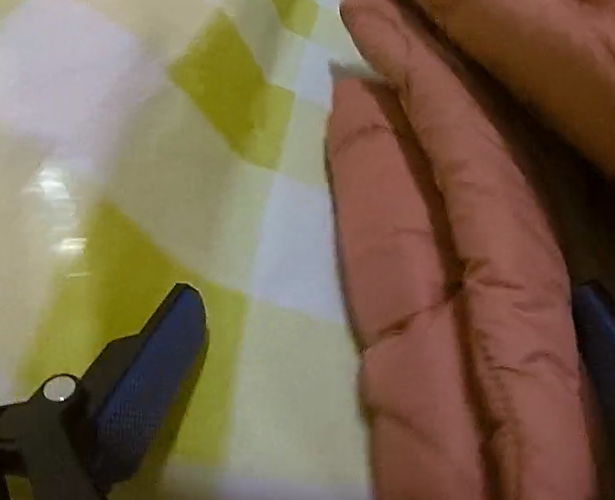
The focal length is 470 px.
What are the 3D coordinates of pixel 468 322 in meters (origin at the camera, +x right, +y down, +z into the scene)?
(0.037, 0.018, 0.106)

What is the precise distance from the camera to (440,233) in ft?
0.417

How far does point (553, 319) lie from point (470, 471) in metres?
0.040

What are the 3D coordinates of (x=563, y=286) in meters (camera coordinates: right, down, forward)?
(0.062, 0.011, 0.106)

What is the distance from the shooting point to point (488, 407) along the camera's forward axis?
0.094 meters

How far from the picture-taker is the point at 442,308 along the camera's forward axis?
0.373 ft

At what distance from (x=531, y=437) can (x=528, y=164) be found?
0.252ft

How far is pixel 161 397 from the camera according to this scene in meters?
0.090

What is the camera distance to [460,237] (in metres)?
0.113

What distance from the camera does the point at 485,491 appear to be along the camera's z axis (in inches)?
3.47

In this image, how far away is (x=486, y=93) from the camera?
0.132 m

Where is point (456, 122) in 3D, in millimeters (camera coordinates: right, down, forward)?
(41, -35, 125)

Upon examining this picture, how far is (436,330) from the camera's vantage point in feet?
0.362

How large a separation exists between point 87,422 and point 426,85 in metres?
0.125

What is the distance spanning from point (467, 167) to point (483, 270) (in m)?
0.029

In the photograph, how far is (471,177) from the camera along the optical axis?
0.117 m

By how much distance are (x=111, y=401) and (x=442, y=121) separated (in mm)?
109
